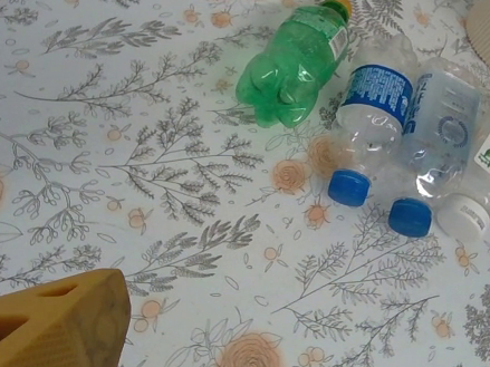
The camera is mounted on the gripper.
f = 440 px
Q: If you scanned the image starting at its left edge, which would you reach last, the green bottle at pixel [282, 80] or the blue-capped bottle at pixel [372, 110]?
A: the blue-capped bottle
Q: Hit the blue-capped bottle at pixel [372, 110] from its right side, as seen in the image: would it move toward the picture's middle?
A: yes
